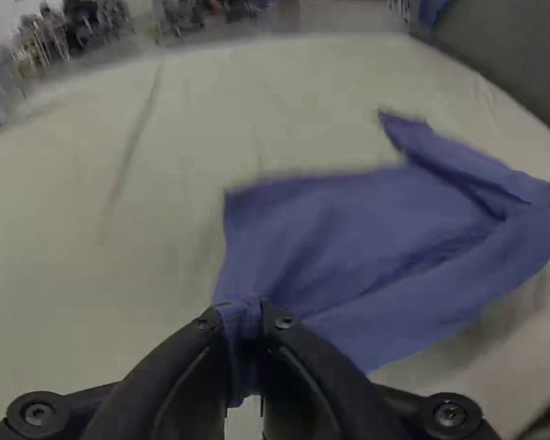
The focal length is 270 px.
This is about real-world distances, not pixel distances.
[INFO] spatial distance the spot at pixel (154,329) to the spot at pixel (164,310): 1.1 inches
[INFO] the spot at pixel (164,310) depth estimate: 12.3 inches
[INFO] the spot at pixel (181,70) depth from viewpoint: 31.8 inches
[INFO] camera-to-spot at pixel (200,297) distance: 12.8 inches
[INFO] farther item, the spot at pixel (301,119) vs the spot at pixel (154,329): the spot at pixel (301,119)
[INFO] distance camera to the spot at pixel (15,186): 17.8 inches
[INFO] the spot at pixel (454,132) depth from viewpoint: 21.7 inches
